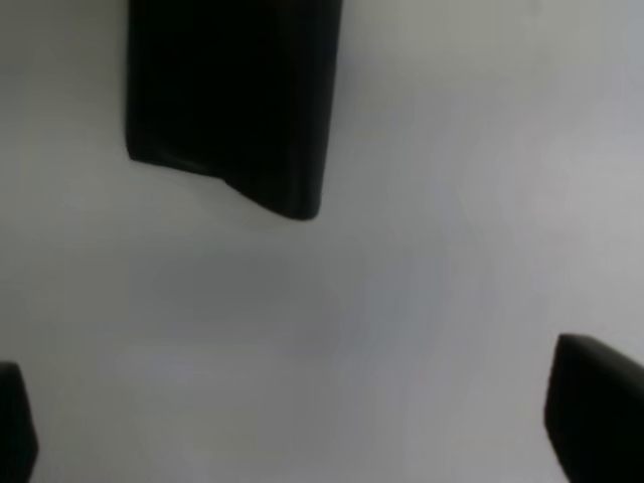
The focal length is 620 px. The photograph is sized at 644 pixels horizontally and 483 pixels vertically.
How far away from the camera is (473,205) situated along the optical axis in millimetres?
240

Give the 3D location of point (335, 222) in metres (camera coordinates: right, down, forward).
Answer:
(0.003, -0.013, 0.244)

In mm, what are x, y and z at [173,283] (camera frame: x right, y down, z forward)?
(-64, 12, 258)

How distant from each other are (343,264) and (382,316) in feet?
0.095

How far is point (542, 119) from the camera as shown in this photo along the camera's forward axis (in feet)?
0.747

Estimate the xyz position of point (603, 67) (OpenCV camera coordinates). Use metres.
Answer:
(0.097, -0.066, 0.220)

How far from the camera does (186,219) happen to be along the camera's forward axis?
24.7 cm

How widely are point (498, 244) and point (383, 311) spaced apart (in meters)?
0.054

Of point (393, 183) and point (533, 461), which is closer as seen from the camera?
point (393, 183)

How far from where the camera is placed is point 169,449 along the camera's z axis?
0.292 metres

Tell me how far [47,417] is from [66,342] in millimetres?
42

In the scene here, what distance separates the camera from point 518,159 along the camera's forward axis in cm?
23.3

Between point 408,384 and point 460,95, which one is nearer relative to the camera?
point 460,95

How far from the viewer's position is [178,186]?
241 mm

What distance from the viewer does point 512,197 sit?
23.9cm

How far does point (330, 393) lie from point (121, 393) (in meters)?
0.094

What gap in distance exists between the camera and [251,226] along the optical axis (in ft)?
0.808

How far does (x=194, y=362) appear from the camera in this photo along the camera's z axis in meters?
0.272

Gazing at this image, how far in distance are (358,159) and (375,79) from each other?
0.029m
